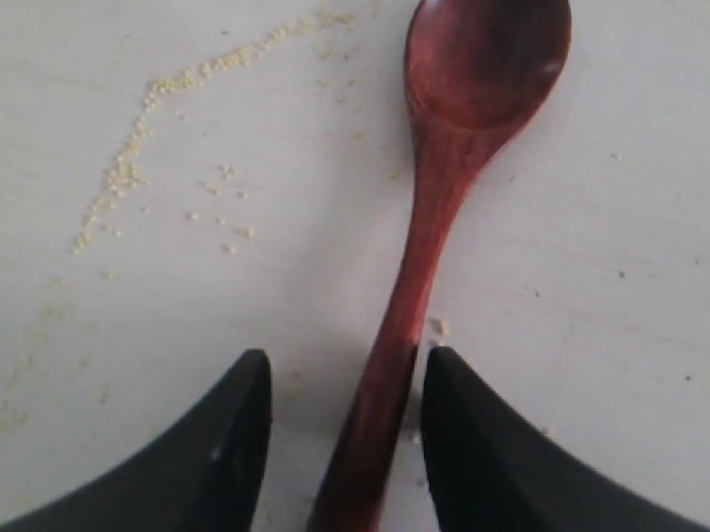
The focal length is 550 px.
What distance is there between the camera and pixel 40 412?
5.33 inches

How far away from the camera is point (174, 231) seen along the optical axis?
0.484 feet

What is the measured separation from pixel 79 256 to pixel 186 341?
0.04 meters

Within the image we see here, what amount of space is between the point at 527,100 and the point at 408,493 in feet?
0.33

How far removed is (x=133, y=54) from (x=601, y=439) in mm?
163

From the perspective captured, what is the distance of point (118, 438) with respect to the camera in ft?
0.43

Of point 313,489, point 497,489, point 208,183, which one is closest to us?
point 497,489

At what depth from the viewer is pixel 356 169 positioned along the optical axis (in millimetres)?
150

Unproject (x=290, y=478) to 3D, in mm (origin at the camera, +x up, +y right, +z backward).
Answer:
(-55, -15, -128)

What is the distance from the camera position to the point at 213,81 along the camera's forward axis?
6.32 inches

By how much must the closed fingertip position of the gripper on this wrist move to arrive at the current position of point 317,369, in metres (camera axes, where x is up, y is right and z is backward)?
(0.001, -0.008, -0.014)

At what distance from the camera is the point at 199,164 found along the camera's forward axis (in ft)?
0.50

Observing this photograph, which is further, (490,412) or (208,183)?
(208,183)

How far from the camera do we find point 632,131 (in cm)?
14.8

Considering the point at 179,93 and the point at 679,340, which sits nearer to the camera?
the point at 679,340

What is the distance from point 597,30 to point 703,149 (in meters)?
0.04

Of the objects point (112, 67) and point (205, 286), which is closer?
point (205, 286)

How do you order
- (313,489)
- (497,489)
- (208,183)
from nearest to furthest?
(497,489) < (313,489) < (208,183)

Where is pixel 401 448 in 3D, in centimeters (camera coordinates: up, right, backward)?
(-4.8, 1.1, -12.8)

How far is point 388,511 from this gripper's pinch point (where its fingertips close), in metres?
0.03

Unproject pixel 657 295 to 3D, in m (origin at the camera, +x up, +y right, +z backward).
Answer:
(-0.013, 0.074, -0.135)

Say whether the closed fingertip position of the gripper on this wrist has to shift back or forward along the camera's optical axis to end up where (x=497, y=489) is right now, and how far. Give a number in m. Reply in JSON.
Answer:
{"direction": "back", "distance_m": 0.046}

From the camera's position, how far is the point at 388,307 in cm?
12.9

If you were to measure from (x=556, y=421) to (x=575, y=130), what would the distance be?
3.01 inches

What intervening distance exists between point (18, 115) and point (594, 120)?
6.43 inches

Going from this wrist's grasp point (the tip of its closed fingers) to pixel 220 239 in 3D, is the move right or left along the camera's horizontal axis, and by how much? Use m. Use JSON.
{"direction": "left", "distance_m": 0.035}

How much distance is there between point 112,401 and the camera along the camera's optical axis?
0.443 feet
